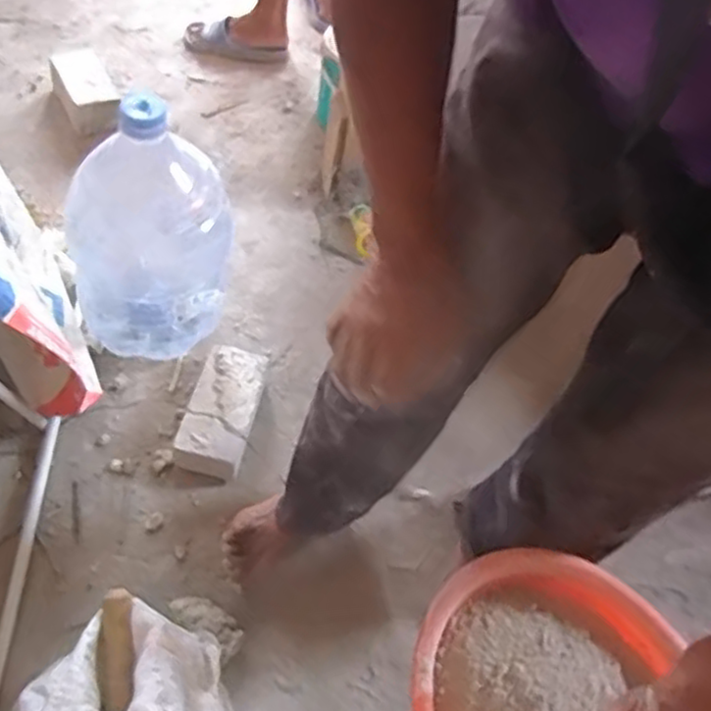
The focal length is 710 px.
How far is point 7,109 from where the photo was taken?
1.355 metres

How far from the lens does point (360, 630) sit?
100.2 cm

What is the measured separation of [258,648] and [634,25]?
84.2cm

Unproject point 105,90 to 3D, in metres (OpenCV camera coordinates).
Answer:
(-0.532, -0.564, 1.418)

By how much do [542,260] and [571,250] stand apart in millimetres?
25

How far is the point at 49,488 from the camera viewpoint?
3.207 ft

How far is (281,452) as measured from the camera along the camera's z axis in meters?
1.050

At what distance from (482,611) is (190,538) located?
1.556 ft

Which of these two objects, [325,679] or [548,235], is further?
[325,679]

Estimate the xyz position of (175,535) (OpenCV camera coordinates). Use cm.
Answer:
(-24.8, 24.4, 97.8)

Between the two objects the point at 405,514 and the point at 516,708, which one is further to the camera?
the point at 405,514

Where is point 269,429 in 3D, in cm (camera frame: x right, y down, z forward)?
(-13.0, 10.7, 106.1)

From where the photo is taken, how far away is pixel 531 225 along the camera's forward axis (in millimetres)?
540

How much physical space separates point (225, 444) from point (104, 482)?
178 mm

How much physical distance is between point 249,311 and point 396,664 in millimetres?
531

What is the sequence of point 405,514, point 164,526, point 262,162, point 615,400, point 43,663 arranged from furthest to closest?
point 262,162 > point 405,514 > point 164,526 > point 43,663 > point 615,400

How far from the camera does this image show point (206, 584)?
95.2cm

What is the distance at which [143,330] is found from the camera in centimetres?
103.4

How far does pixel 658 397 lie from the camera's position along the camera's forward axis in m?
0.561

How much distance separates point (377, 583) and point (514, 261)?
641 millimetres

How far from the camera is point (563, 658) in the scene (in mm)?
613

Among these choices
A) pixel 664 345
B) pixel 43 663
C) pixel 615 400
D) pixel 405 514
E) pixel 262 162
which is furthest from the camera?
pixel 262 162

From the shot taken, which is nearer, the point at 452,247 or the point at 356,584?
the point at 452,247
